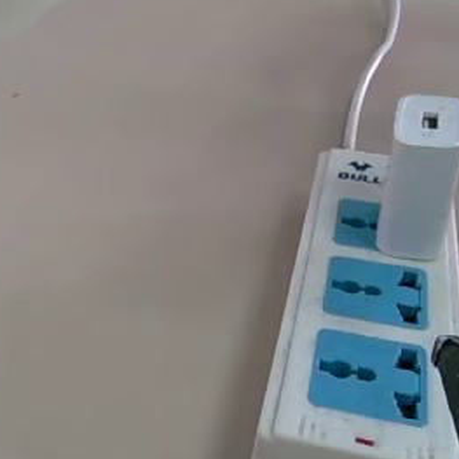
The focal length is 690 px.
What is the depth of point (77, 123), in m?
0.40
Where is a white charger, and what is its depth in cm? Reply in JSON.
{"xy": [430, 124], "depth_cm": 22.0}
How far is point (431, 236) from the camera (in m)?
0.23
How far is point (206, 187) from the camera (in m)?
0.35
